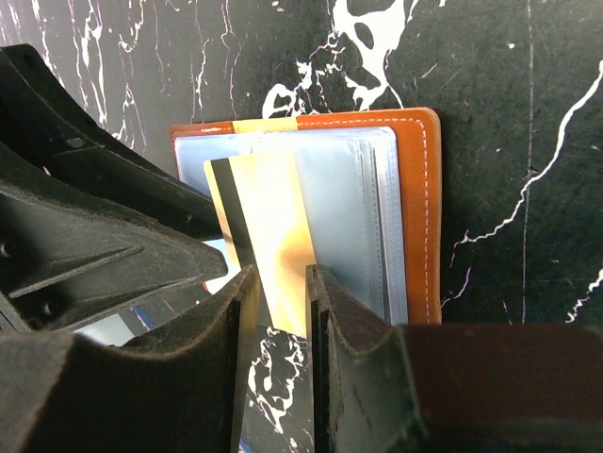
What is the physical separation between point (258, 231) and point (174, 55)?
0.11 m

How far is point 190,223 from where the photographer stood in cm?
18.0

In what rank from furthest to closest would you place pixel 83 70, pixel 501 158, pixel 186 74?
pixel 83 70
pixel 186 74
pixel 501 158

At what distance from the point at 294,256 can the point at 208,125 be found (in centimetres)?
7.6

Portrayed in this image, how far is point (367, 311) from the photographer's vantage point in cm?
9.4

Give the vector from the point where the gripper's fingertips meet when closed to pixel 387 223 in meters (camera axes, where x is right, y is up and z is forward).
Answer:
(0.036, 0.019, -0.030)

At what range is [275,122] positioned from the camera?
5.73 inches

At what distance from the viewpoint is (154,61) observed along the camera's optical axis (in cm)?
21.2

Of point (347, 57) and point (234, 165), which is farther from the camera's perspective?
point (234, 165)

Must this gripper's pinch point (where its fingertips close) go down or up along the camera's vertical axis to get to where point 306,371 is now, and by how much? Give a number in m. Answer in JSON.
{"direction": "down", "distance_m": 0.059}

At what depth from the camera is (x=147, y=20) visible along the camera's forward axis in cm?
20.3

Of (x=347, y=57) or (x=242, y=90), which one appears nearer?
(x=347, y=57)

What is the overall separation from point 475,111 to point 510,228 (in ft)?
0.11

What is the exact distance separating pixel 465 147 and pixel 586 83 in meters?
0.03

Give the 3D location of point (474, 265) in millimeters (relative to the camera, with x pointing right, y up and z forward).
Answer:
(53, -11, 115)

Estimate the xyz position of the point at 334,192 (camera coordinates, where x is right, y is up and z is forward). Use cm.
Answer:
(1.1, 1.3, 13.0)

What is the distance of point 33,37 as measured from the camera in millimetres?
358

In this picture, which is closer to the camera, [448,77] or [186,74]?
[448,77]

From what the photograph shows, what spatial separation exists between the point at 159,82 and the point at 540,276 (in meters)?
0.21

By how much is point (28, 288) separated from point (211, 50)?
0.13 meters

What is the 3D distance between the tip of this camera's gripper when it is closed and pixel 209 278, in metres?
0.03

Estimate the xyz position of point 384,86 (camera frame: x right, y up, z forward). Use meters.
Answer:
(0.026, 0.045, 0.117)

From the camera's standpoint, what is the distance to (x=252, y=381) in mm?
253

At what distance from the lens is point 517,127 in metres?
0.10

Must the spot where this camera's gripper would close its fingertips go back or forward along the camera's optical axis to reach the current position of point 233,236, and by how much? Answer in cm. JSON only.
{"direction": "forward", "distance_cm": 2.6}

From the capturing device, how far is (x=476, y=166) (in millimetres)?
105

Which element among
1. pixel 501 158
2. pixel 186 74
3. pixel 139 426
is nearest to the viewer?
pixel 139 426
